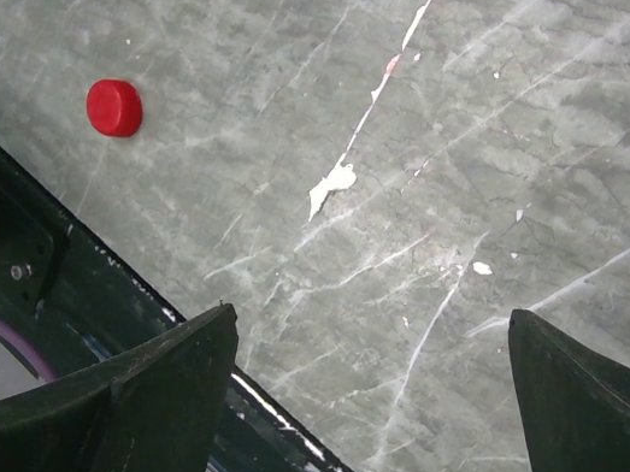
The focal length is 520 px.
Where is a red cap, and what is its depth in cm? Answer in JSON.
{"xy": [112, 99], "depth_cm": 28.9}
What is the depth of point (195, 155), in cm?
28.6
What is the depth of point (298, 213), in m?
0.266
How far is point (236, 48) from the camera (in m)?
0.265
